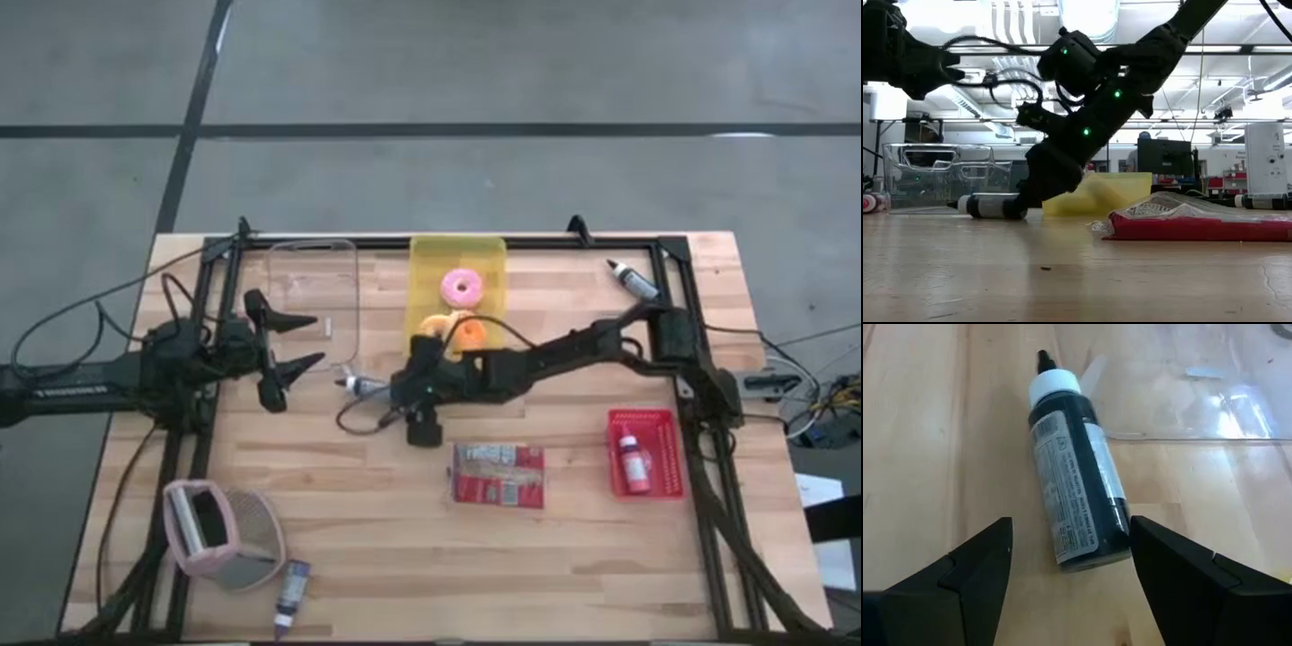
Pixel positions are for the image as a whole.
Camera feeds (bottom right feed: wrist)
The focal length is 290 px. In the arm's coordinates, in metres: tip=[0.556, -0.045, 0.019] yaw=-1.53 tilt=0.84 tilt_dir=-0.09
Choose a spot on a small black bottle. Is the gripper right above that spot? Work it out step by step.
Small black bottle: pixel (1078, 499)
Spot straight below the gripper: (1078, 532)
Offset right in the image ≈ -0.001 m
Offset up in the image ≈ 0.012 m
Image right, in the arm's axes = (cos(yaw), sin(yaw)) = (cos(-1.53), sin(-1.53)) = (0.041, -0.999)
Image up, in the arm's axes = (-sin(yaw), cos(yaw)) = (0.999, 0.041)
Move = offset right × image right + offset up × image up = -0.001 × (0.041, -0.999) + 0.012 × (0.999, 0.041) = (0.012, 0.001) m
Goal = tip + move = (0.556, -0.045) + (0.012, 0.001) = (0.568, -0.044) m
Length of the move = √(0.012² + 0.001²) = 0.012 m
Lined up (within 0.02 m)? 0.012 < 0.02, so yes
